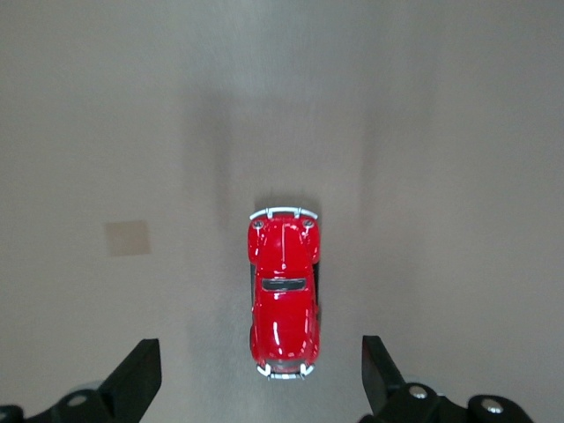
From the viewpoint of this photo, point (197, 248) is 22.7 centimeters away.
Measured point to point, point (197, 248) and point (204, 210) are 2.6 centimeters apart.
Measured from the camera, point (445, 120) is 21.5 centimeters away.
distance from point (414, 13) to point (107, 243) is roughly 24.4 centimeters
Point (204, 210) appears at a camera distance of 22.4 centimeters.
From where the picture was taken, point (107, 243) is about 22.7 centimeters away.
